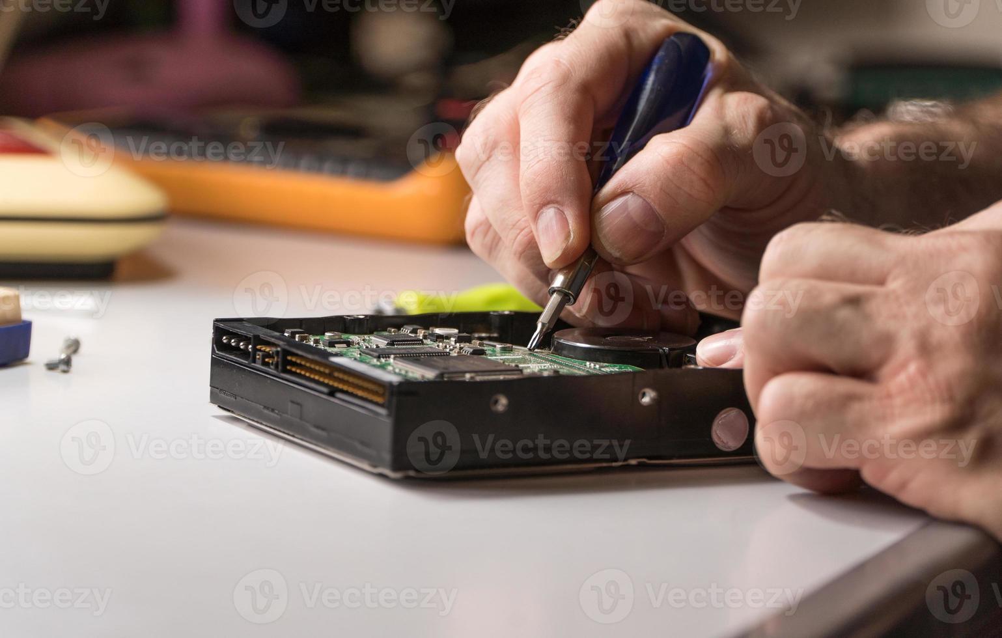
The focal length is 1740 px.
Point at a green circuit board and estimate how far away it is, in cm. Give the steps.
Pixel: (454, 355)
Edges: (297, 338), (634, 371)
Apparent size = sqrt((634 - 297)^2 + (371 - 338)^2) = 339 px
Actual size ≈ 10.5 cm
Depth = focal length * actual size / apparent size = 1740 * 10.5 / 339 = 53.9 cm
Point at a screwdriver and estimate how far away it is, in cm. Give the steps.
Pixel: (631, 135)
Edges: (529, 349), (695, 36)
Apparent size = sqrt((695 - 529)^2 + (349 - 36)^2) = 354 px
Actual size ≈ 13.4 cm
Depth = focal length * actual size / apparent size = 1740 * 13.4 / 354 = 65.9 cm
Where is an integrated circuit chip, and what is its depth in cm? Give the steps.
Pixel: (458, 368)
Edges: (396, 364), (521, 370)
Apparent size = sqrt((521 - 396)^2 + (370 - 364)^2) = 125 px
Actual size ≈ 3.7 cm
Depth = focal length * actual size / apparent size = 1740 * 3.7 / 125 = 51.5 cm
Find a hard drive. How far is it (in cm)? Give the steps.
Pixel: (479, 392)
Edges: (210, 375), (752, 416)
Apparent size = sqrt((752 - 210)^2 + (416 - 375)^2) = 544 px
Actual size ≈ 16.0 cm
Depth = focal length * actual size / apparent size = 1740 * 16.0 / 544 = 51.2 cm
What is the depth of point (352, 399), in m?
0.504
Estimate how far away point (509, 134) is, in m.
0.678
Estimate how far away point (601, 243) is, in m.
0.609
